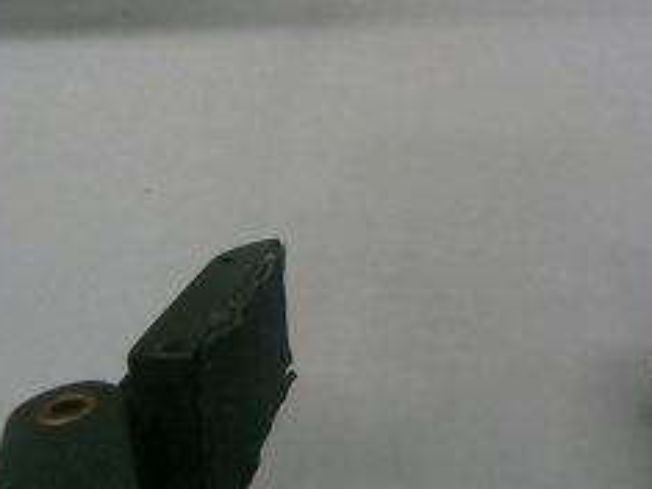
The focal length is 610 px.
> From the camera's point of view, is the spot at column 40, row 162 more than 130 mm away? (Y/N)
Y
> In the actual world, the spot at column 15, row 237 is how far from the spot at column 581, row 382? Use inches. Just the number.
6.0
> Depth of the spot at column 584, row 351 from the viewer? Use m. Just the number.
0.117
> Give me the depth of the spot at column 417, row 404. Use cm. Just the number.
12.2
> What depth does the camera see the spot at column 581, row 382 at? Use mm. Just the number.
114
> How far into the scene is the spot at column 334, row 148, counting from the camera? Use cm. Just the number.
16.4
